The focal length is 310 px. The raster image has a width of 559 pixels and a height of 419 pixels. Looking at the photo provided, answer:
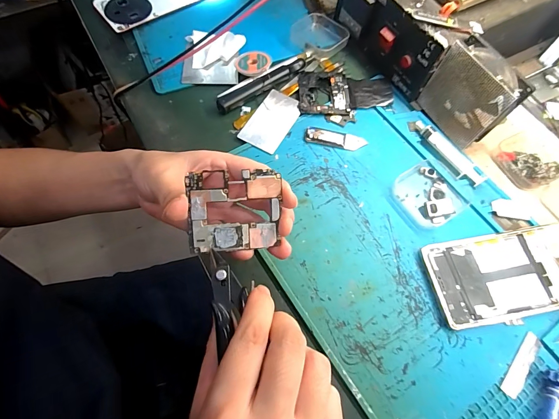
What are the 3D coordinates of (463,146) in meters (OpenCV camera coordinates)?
(0.200, -0.068, 0.342)

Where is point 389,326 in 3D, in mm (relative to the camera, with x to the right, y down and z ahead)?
(96, 101, 273)

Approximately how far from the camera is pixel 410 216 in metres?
0.32

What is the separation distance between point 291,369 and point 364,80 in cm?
34.3

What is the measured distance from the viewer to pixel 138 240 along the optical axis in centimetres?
108.5

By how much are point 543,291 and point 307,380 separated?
24.4 centimetres

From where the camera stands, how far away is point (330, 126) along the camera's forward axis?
1.177 feet

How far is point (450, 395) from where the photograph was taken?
253mm

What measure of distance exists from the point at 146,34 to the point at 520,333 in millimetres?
527

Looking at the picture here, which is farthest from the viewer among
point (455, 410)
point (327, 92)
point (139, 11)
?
point (139, 11)

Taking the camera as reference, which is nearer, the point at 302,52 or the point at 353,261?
the point at 353,261

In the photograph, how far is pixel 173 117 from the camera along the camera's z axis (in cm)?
36.4

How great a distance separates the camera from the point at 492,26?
0.32 meters

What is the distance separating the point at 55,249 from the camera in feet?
3.39

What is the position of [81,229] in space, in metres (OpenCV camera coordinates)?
(-0.666, 0.068, 1.057)

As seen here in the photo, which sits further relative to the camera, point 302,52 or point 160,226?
point 160,226

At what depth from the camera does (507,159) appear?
351 mm

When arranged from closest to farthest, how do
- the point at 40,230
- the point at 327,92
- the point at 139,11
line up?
the point at 327,92 < the point at 139,11 < the point at 40,230

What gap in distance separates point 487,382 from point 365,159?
0.748 ft

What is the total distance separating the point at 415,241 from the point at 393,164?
8.9 centimetres

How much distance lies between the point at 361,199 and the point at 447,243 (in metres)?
0.09

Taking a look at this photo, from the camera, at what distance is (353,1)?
37.4 centimetres

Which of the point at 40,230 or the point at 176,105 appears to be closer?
the point at 176,105
